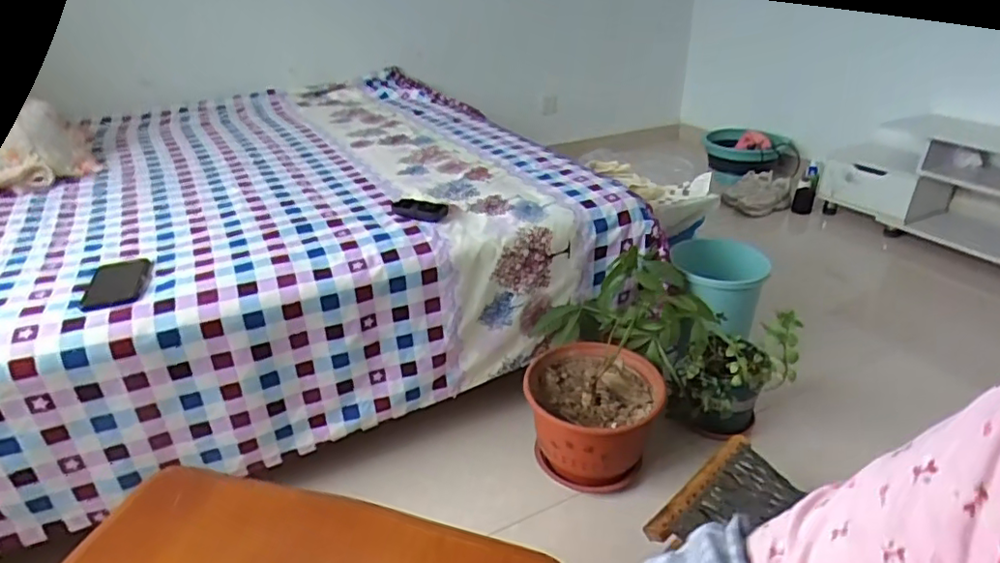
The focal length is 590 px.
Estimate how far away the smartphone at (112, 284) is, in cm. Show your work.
Edges: (81, 309), (152, 262)
Physical size parallel to the image plane: about 13.7 cm
Size in the image = sqrt((152 - 81)^2 + (309 - 262)^2) = 85 px
Depth = focal length * physical size / size in the image = 590 * 13.7 / 85 = 95.1 cm
